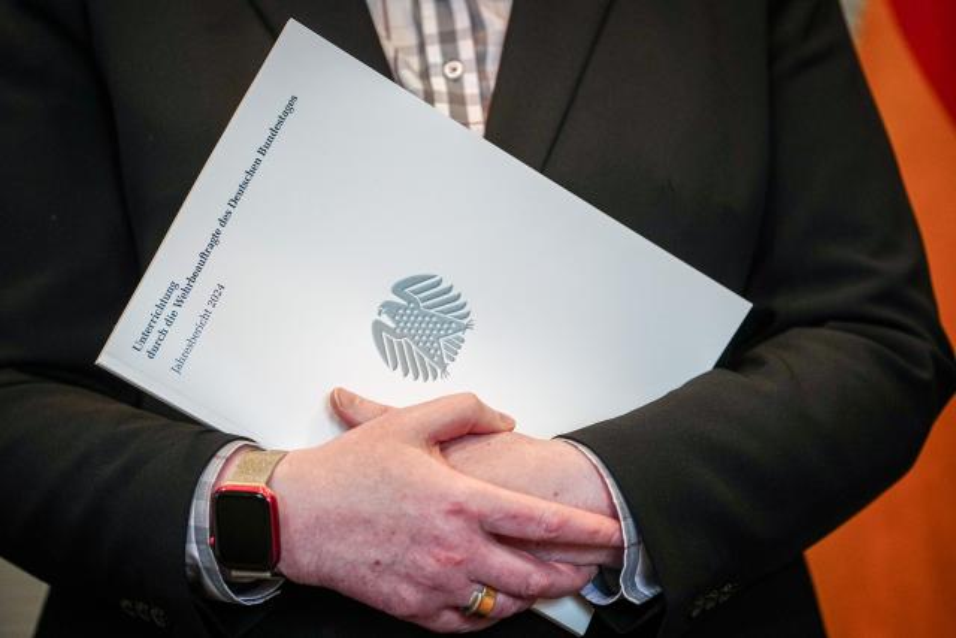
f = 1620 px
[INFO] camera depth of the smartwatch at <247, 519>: 32.6 inches.
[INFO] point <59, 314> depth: 36.0 inches.
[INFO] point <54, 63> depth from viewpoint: 36.7 inches.
